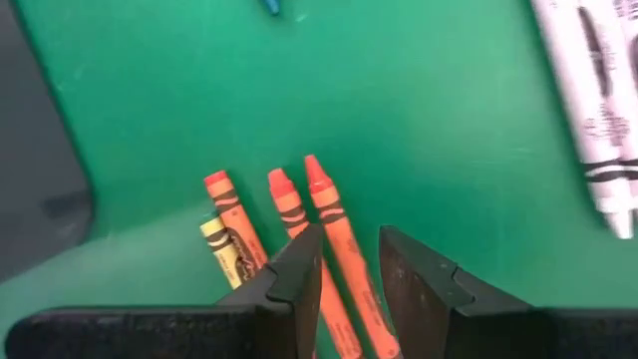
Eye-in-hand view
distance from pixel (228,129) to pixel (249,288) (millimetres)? 71 millimetres
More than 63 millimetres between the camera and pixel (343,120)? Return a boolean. True
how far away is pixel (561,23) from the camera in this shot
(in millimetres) 93 millimetres
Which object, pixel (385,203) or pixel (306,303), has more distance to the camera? Pixel (385,203)
